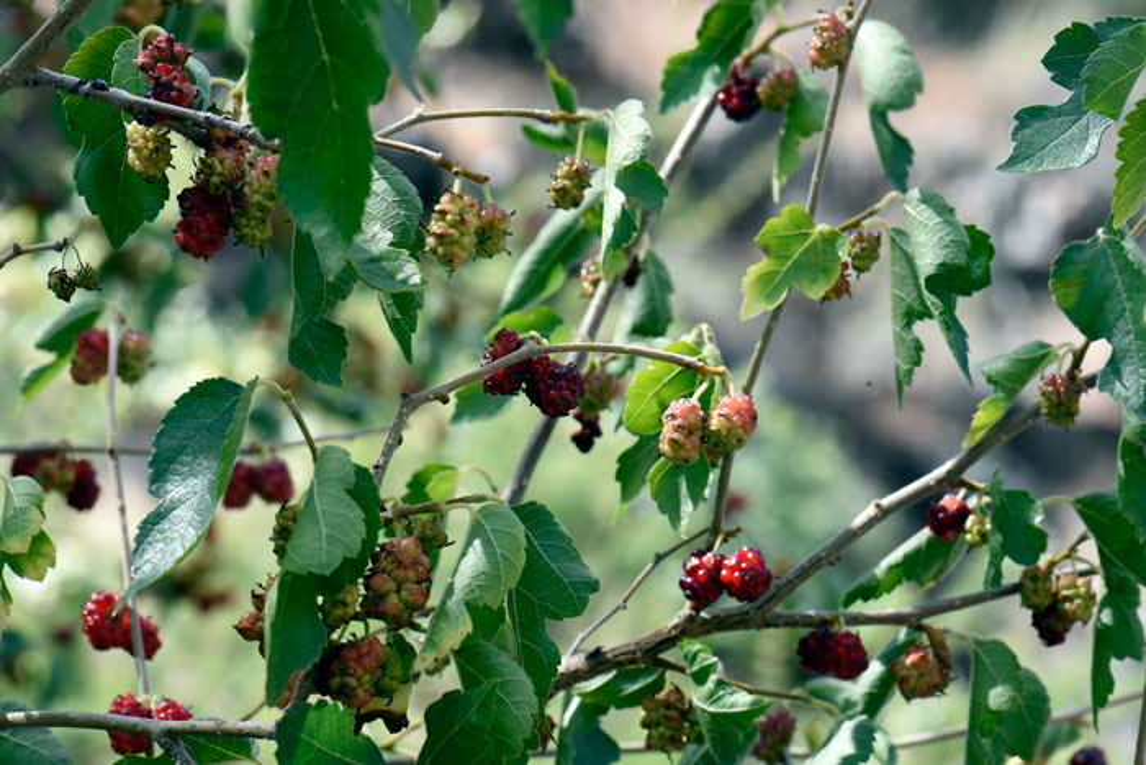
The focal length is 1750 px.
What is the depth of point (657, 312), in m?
0.439
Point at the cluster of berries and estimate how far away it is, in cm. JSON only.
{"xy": [532, 377], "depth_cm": 35.1}
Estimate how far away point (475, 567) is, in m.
0.323
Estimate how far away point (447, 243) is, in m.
0.332
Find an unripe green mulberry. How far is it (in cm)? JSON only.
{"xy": [452, 230], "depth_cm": 33.1}
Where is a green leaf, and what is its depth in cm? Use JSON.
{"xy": [189, 474], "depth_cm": 31.0}
